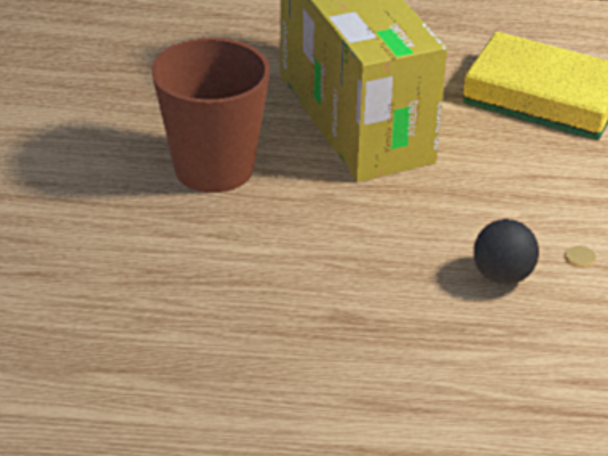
estimated 3D distance, the cup seen at (213, 126) to the ball seen at (506, 252) - 0.195 m
camera-to-cup seen at (213, 126) distance - 0.832 m
front-most of the sponge seen at (544, 85), the ball seen at (506, 252) - the ball
distance camera to pixel (586, 134) - 0.926 m
farther from camera (the box seen at (361, 64) vs pixel (291, 78)) - pixel (291, 78)
camera depth of pixel (444, 15) - 1.050 m
pixel (513, 40) depth value - 0.976 m
range to pixel (398, 99) - 0.854 m
